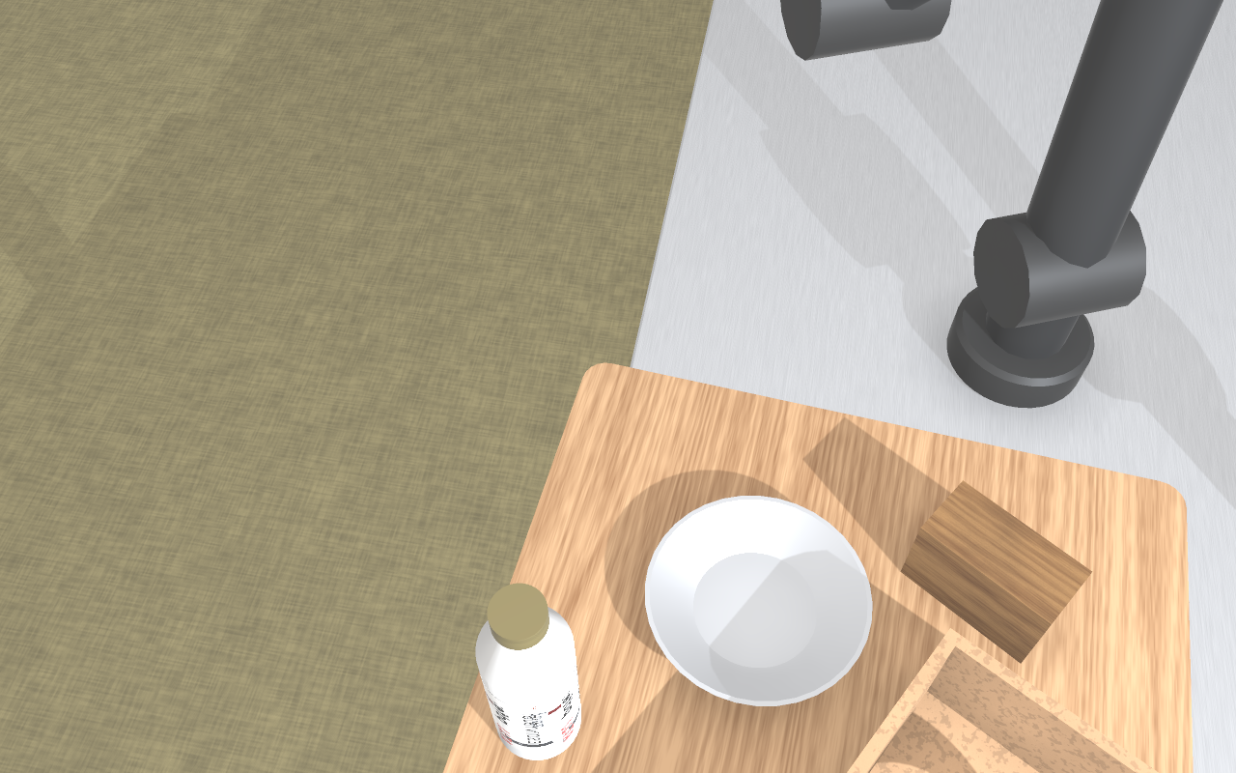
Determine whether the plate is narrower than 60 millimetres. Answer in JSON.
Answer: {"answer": false}
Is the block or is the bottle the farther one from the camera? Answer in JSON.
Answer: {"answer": "block"}
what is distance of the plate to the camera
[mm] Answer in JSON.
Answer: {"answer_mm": 715}
